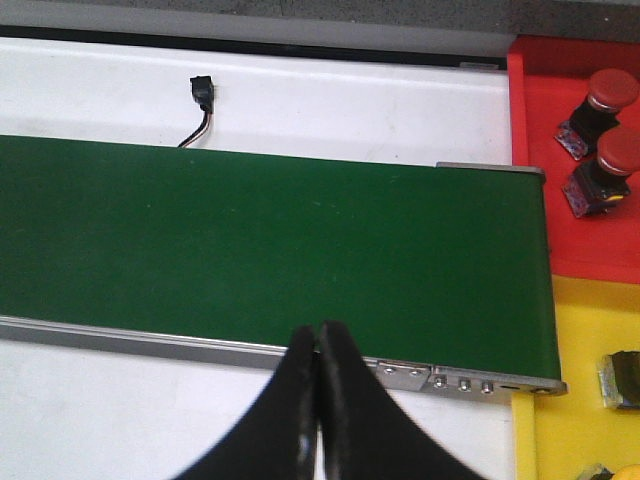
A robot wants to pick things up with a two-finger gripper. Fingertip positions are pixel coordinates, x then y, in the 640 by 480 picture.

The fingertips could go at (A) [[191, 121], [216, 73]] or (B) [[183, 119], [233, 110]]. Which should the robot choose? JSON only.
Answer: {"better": "A", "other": "slips"}

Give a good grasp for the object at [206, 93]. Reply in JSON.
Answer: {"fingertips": [[184, 101], [225, 94]]}

